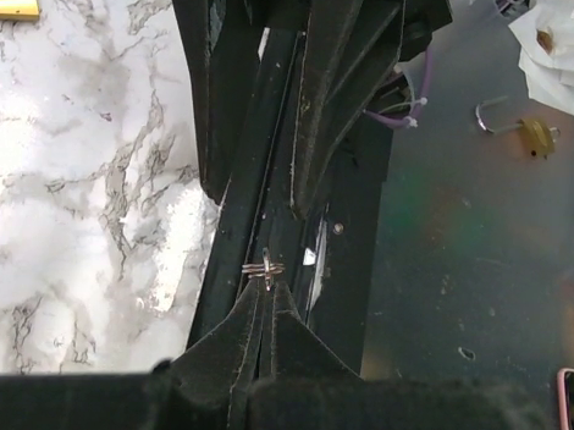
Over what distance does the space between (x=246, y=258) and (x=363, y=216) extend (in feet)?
0.443

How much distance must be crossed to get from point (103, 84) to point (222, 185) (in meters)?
0.257

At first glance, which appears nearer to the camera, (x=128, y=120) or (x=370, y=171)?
(x=128, y=120)

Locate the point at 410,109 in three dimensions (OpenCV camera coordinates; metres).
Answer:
(0.140, -0.119, 0.543)

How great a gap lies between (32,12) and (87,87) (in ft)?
0.204

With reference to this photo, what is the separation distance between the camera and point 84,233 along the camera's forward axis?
13.42 inches

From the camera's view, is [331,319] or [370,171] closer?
[331,319]

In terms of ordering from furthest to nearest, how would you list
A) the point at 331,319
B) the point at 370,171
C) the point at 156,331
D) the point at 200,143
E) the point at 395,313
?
the point at 370,171
the point at 395,313
the point at 331,319
the point at 156,331
the point at 200,143

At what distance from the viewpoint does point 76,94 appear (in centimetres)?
36.5

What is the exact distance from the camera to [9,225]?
1.045 feet

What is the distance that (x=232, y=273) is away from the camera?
39.1 centimetres

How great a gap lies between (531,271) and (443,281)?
6.21 inches

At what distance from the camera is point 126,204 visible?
36.2 centimetres

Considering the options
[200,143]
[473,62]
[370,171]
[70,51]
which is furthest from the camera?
[473,62]

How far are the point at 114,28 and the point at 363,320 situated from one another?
33.1 centimetres

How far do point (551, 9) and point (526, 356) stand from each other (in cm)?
53.8

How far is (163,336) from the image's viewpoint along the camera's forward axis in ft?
1.144

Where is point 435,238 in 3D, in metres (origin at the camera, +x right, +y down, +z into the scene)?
(0.160, 0.026, 0.515)

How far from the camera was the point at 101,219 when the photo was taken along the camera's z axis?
0.350 m

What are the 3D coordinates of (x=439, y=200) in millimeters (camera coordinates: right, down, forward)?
(170, -15, 534)

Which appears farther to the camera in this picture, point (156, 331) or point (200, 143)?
point (156, 331)

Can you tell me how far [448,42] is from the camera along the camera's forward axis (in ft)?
2.033

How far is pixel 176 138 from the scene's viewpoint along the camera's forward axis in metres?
0.397
